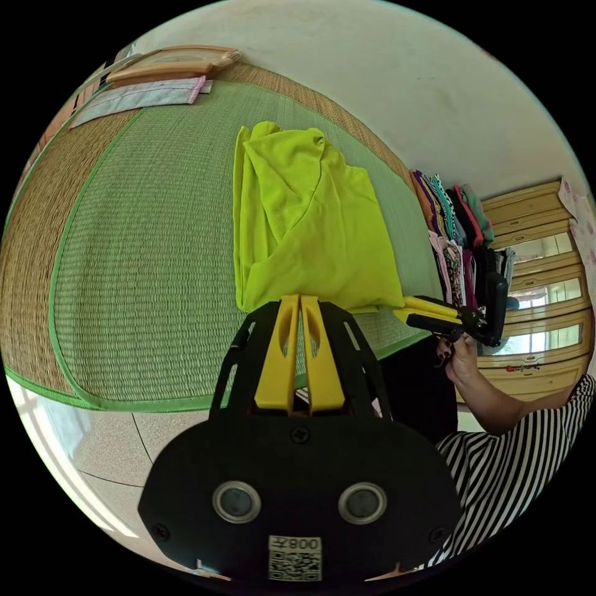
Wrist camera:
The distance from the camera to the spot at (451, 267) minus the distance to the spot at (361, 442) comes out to 0.703 m.
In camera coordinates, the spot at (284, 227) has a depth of 0.234 m.
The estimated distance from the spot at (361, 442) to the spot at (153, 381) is 0.211 m.
